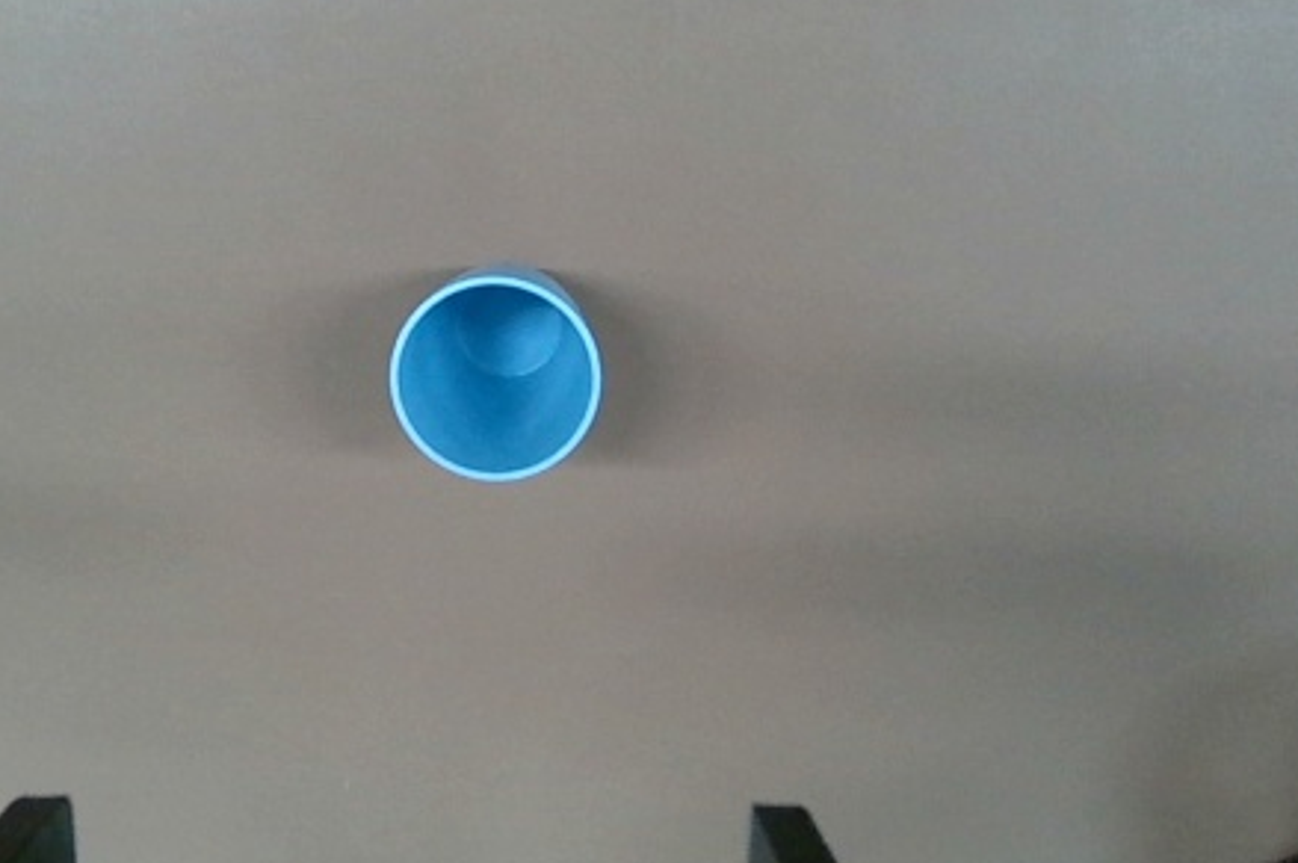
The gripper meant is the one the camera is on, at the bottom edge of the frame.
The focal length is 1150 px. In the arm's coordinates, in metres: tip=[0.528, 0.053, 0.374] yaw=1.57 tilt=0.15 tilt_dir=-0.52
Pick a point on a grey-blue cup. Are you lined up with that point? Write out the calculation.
Grey-blue cup: at (495, 359)
Going straight down, the gripper lands at: (527, 346)
Offset right in the image ~ -0.014 m
Offset up in the image ~ -0.006 m
Image right, in the arm's axes = (cos(yaw), sin(yaw)) = (cos(1.57), sin(1.57)) = (0.001, 1.000)
Image up, in the arm's axes = (-sin(yaw), cos(yaw)) = (-1.000, 0.001)
Move = offset right * image right + offset up * image up = -0.014 * (0.001, 1.000) + (-0.006) * (-1.000, 0.001) = (0.006, -0.014) m
New position = tip + move = (0.528, 0.053) + (0.006, -0.014) = (0.534, 0.039) m
Length of the move = sqrt(0.006**2 + (-0.014)**2) = 0.015 m
Lined up (within 0.02 m)? 0.015 < 0.02, so yes
